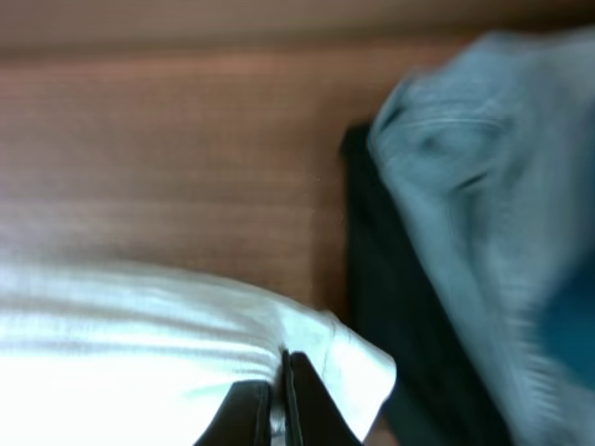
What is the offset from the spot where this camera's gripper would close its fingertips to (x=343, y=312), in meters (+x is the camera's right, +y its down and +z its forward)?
(0.029, 0.017, 0.135)

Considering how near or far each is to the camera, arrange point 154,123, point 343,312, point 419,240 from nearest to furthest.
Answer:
point 419,240, point 343,312, point 154,123

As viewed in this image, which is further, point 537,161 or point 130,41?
point 130,41

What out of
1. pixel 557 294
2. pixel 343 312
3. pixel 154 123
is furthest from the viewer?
pixel 154 123

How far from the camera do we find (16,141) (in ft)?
0.818

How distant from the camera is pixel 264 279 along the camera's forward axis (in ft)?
0.768

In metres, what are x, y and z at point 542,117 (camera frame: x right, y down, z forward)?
(0.094, -0.041, 0.156)

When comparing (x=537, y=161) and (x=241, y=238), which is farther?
(x=241, y=238)

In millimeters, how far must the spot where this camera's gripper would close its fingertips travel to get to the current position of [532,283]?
116

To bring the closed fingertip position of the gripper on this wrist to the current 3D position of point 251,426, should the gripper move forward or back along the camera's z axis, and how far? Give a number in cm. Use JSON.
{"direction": "back", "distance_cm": 3.5}

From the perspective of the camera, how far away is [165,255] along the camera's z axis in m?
0.237

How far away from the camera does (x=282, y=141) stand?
249 millimetres

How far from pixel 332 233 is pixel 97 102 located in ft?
0.565

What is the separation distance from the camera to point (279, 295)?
0.757 ft

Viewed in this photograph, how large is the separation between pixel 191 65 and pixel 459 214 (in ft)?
0.617

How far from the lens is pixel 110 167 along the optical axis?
246mm

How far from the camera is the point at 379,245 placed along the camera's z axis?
8.12 inches

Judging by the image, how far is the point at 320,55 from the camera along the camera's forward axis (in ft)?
0.850

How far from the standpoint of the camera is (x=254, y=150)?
0.813 ft

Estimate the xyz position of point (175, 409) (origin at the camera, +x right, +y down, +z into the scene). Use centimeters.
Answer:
(-6.7, 10.2, 21.7)

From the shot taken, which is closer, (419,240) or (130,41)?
(419,240)

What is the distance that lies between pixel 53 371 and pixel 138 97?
171 mm

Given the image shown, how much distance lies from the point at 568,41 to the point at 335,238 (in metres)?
0.141

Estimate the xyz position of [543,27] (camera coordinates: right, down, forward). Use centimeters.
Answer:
(15.4, -12.2, 25.4)

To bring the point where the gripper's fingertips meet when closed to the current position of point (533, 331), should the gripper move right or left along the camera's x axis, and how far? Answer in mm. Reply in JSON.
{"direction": "right", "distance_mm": 98}

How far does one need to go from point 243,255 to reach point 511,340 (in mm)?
142

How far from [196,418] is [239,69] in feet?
0.686
